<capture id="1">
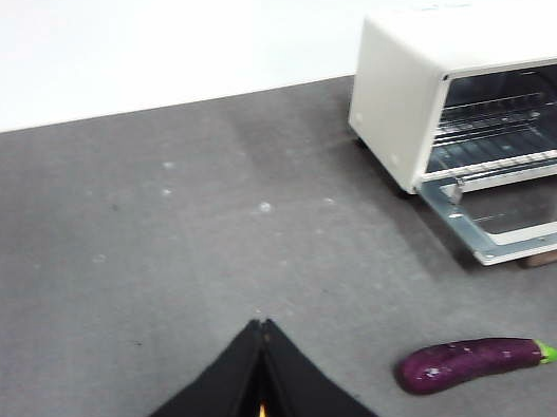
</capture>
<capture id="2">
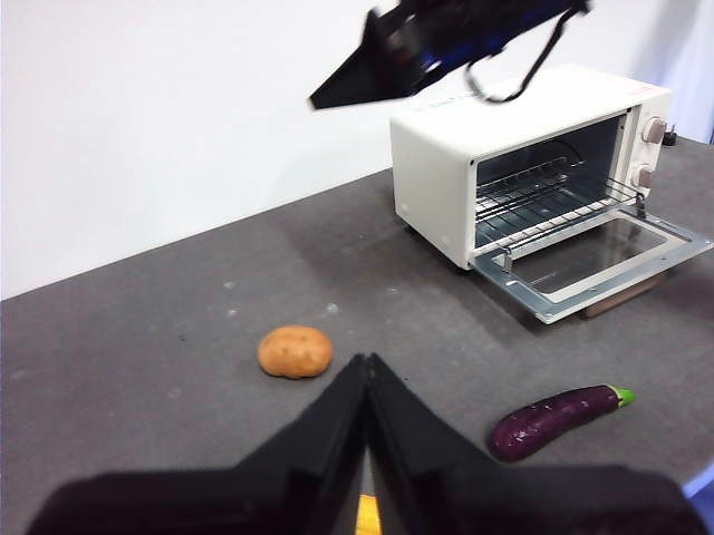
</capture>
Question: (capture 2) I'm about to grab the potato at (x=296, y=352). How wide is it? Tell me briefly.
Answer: The potato at (x=296, y=352): about 6.6 cm.

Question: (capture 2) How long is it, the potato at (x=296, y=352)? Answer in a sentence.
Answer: My estimate is 9.3 cm.

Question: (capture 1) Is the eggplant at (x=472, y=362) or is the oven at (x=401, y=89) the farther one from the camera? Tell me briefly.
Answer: The oven.

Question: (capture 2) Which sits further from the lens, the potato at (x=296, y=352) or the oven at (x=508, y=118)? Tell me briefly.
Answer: The oven.

